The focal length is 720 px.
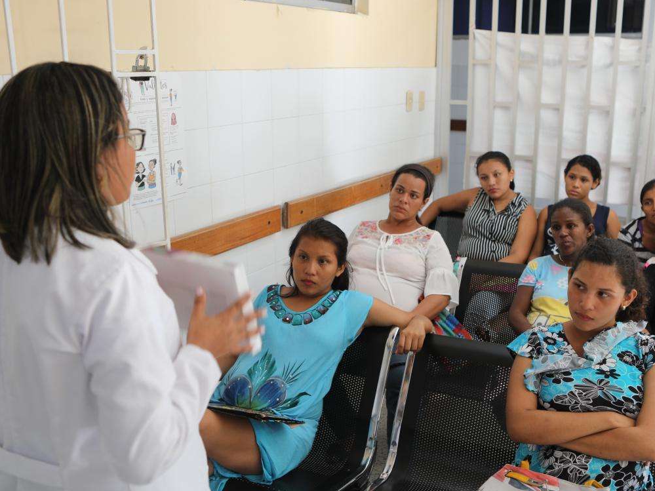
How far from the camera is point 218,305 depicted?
123cm

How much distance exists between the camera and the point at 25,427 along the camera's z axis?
1.14 meters

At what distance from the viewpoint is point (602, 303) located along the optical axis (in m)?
1.86

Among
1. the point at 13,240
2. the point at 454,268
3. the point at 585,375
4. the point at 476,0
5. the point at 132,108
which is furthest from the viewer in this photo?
the point at 476,0

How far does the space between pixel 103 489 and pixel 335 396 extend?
119 cm

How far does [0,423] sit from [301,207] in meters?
2.81

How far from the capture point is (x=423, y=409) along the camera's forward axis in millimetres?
2194

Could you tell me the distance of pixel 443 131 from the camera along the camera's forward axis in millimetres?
5620

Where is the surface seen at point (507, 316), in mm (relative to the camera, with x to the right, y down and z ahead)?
(751, 298, 2970)

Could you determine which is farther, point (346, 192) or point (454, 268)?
point (346, 192)

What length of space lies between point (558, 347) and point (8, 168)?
1414 millimetres

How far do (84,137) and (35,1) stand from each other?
1551 millimetres

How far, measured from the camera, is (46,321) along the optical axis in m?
1.04

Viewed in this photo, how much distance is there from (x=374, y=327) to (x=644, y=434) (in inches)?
33.2

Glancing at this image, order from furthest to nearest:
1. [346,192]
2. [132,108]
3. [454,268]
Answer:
[346,192] → [454,268] → [132,108]

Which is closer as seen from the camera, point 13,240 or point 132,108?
point 13,240

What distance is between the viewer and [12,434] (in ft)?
3.80

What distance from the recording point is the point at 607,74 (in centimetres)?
495

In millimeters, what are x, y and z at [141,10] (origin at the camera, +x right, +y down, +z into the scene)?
(-704, -892, 2763)

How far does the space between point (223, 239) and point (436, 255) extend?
965mm

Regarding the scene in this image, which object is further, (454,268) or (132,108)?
(454,268)

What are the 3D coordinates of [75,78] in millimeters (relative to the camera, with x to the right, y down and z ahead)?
(-360, -239, 1045)

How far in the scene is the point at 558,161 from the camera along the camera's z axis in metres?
5.12
